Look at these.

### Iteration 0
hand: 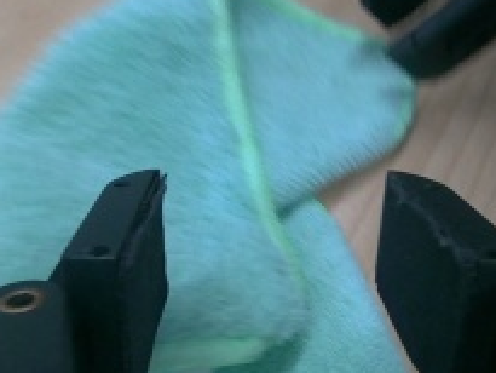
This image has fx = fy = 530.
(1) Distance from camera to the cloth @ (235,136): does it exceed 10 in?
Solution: no
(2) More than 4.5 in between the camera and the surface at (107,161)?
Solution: yes
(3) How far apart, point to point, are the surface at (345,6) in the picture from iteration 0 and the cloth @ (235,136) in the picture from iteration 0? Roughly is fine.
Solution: 4 in

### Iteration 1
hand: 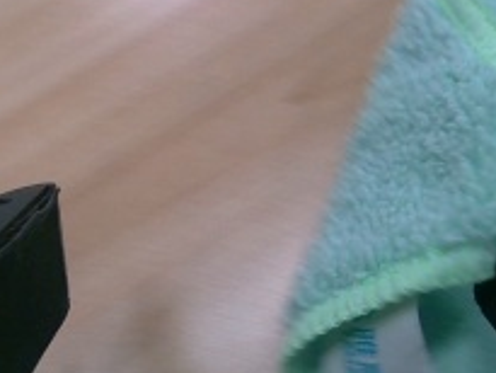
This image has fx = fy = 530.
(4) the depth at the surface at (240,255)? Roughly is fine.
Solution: 5 in
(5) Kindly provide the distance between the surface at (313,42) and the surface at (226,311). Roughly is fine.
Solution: 3 in
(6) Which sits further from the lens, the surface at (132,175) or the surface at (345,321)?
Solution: the surface at (132,175)
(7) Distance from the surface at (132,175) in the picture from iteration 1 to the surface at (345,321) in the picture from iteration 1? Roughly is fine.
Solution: 3 in
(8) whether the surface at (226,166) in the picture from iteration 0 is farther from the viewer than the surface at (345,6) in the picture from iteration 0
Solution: no
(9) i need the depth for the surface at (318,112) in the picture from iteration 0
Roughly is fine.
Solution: 8 in
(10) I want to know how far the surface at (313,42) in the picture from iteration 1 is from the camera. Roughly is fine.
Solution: 6 in
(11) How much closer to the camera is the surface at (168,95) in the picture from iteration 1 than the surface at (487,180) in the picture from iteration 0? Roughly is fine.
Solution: 2 in
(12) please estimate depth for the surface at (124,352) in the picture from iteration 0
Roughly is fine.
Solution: 3 in
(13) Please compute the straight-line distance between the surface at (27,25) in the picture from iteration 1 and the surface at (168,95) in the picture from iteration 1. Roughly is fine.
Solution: 2 in
